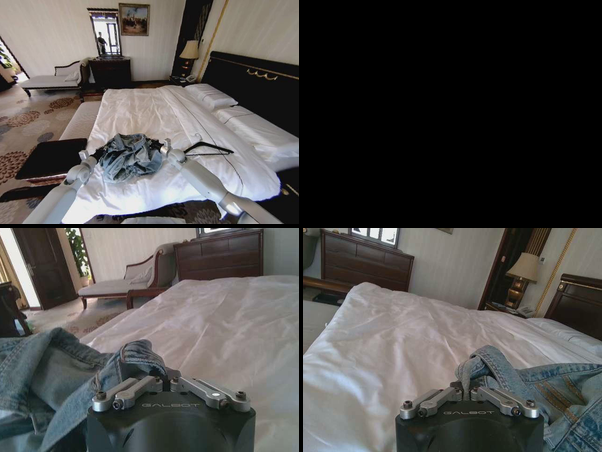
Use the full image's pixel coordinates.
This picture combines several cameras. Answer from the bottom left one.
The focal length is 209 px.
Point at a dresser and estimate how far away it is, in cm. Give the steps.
Location: (220, 253)
Opposite edges: (175, 259), (263, 252)
Apparent size = sqrt((263 - 175)**2 + (259 - 252)**2) = 88 px
Physical size ~ 116.7 cm
Distance from the camera = focal length * physical size / apparent size = 209 * 116.7 / 88 = 277.2 cm
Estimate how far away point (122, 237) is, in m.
3.963
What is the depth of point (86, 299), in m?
4.096
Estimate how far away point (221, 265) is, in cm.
286.3
